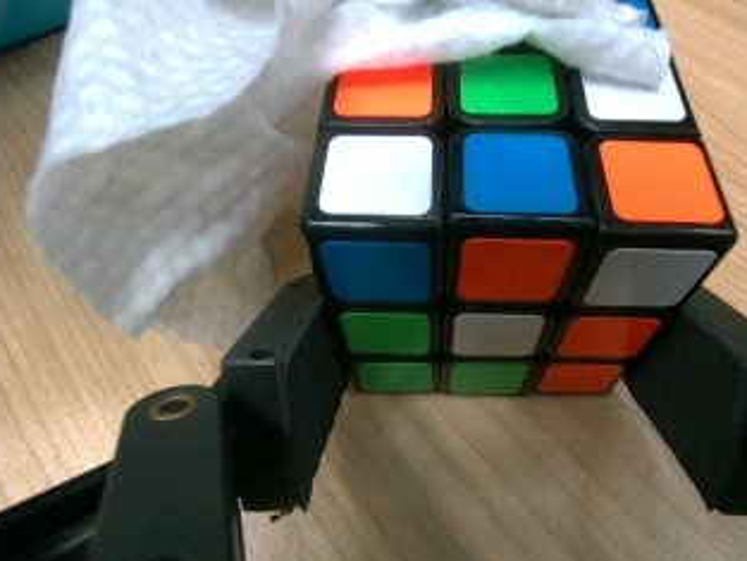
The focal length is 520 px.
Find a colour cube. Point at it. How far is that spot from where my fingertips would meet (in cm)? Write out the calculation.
Where the fingertips would meet: pixel (476, 316), depth ≈ 11.2 cm
Colour cube: pixel (519, 230), depth ≈ 5.9 cm
Forward = object depth − fingertip depth = 5.9 − 11.2 = -5.3 cm
Right of the fingertips ≈ 0.1 cm
Down from the fingertips ≈ -1.3 cm
Total distance = √(forward² + right² + down²) = √((-5.3)² + 0.1² + (-1.3)²) = 5.5 cm
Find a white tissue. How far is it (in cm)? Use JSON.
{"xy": [170, 161], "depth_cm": 8.5}
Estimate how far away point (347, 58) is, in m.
0.072
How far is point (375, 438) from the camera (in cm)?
10.7
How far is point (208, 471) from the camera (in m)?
0.051
